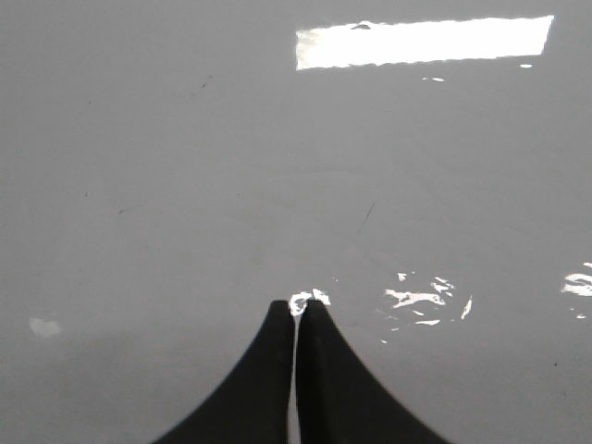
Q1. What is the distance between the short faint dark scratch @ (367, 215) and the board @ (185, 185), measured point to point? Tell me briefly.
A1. roughly 0.091m

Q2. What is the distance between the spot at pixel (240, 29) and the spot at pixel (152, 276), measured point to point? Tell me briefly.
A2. roughly 0.138m

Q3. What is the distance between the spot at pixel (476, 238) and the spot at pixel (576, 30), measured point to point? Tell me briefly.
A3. roughly 0.129m

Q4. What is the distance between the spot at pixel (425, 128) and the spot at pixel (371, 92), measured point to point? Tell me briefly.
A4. roughly 0.033m

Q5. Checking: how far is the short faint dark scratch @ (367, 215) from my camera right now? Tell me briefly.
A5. 0.222m from the camera.

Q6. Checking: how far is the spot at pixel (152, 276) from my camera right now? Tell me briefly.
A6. I'd say 0.214m.

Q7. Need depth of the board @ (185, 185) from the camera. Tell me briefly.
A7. The board @ (185, 185) sits about 0.226m away.

